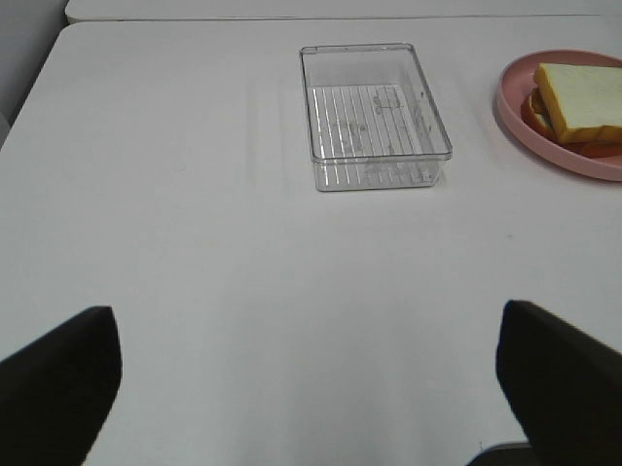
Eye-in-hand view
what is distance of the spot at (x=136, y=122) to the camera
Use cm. 53.5 cm
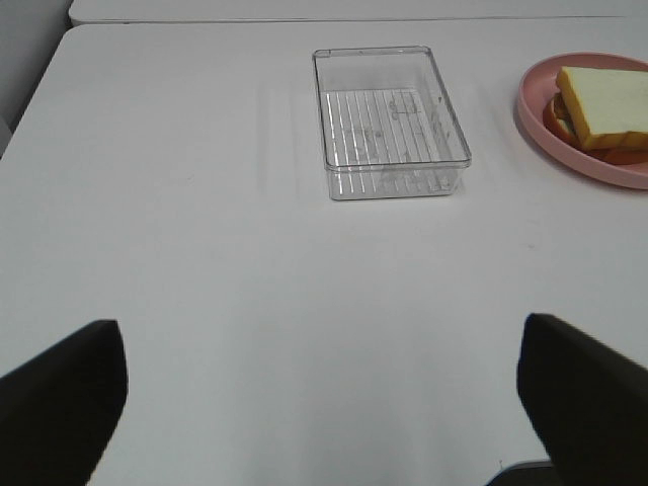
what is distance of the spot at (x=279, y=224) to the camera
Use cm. 46.0 cm
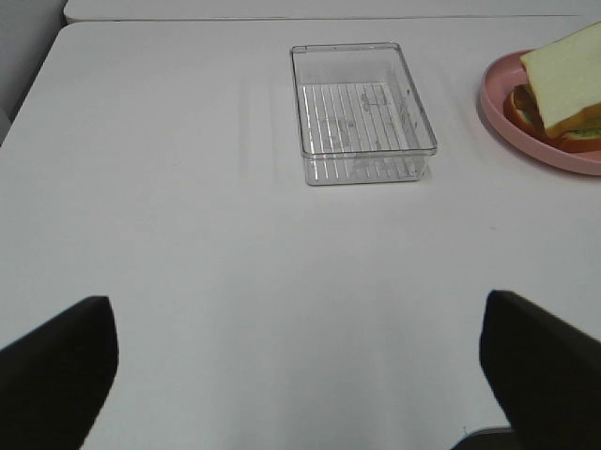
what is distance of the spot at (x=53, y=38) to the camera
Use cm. 66.8 cm
